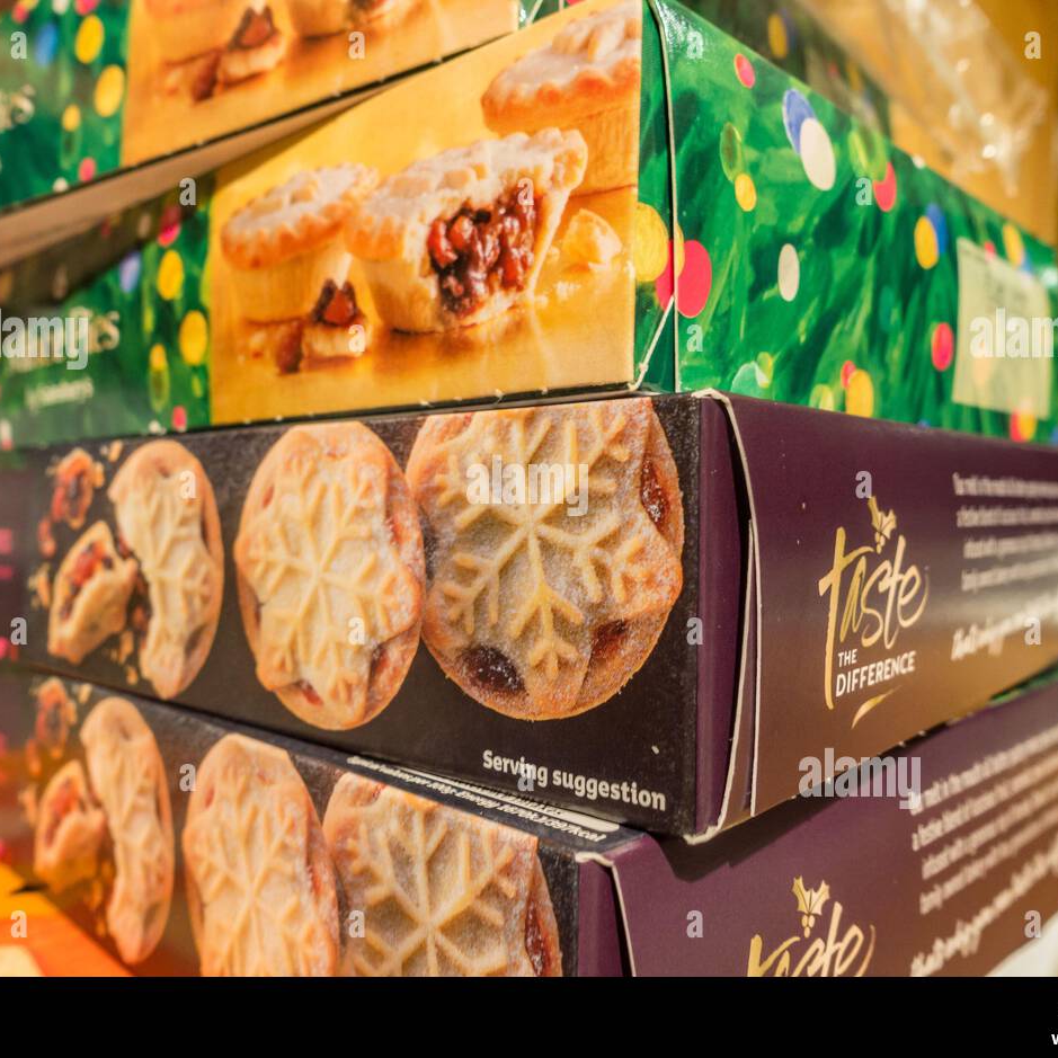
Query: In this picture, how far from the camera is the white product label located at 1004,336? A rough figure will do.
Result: roughly 31 centimetres
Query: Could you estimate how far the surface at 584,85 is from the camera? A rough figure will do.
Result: roughly 19 centimetres
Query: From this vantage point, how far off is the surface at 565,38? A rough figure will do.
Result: roughly 19 centimetres
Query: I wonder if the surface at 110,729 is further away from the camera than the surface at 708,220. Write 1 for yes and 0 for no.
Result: 1
